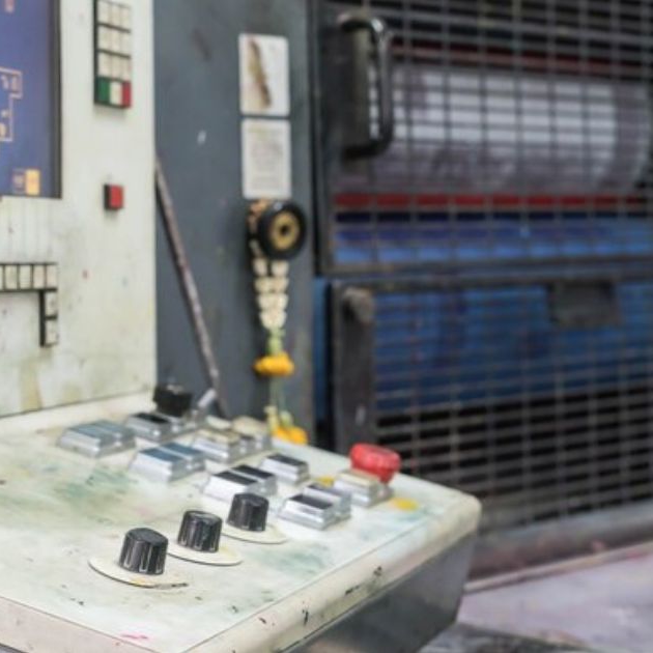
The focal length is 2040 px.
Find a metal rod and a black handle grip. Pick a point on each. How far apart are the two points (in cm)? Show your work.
Metal rod: at (188, 285), depth ≈ 235.3 cm
Black handle grip: at (380, 77), depth ≈ 245.8 cm
Offset across the image ≈ 33.9 cm
Depth offset = 245.8 - 235.3 = 10.5 cm
Total distance = sqrt(offset across the image^2 + depth offset^2) = sqrt(33.9^2 + 10.5^2) = 35.5 cm
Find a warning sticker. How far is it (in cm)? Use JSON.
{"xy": [265, 160], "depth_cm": 245.9}
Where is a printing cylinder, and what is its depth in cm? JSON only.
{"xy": [511, 136], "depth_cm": 273.5}
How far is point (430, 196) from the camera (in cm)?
268.0
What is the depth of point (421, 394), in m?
2.627
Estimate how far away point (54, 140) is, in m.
2.092
